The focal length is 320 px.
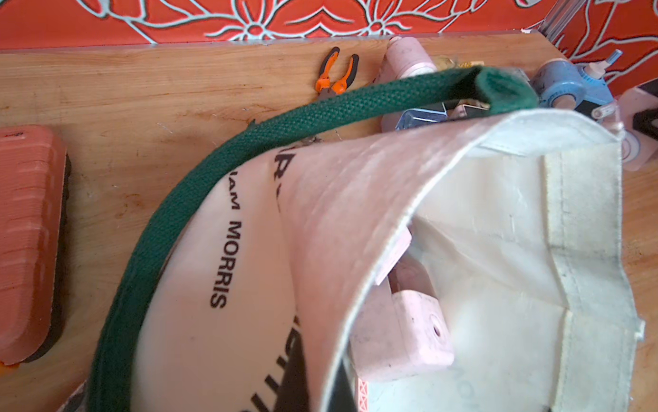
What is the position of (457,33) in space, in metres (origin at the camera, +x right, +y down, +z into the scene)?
(0.264, -0.336, 0.648)

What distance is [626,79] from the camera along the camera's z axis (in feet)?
2.13

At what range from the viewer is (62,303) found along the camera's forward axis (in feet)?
0.87

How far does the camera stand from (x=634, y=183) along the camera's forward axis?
1.636 ft

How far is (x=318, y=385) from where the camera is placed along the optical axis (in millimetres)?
79

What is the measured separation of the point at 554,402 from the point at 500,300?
6.3cm

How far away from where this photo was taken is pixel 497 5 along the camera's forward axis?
0.64 m

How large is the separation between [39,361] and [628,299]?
406mm

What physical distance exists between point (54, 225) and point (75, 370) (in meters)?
0.11

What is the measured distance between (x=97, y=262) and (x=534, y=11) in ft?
2.92

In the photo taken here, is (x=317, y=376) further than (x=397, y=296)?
No

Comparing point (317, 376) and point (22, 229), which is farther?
point (22, 229)

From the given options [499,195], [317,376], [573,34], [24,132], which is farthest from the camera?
[573,34]

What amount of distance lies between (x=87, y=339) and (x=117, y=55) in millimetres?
350

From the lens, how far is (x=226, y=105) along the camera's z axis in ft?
1.34

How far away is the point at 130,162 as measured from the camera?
0.34m

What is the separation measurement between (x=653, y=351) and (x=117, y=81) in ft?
2.23

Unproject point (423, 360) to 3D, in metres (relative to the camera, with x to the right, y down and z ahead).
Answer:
(0.061, 0.093, 0.227)

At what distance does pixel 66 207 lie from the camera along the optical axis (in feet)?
0.99

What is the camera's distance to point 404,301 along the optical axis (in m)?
0.24

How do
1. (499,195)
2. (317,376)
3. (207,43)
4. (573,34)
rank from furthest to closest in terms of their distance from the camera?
(573,34) → (207,43) → (499,195) → (317,376)

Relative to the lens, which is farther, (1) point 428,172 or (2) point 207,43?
(2) point 207,43

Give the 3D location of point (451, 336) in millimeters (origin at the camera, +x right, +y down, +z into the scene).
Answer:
(91, 89, 257)
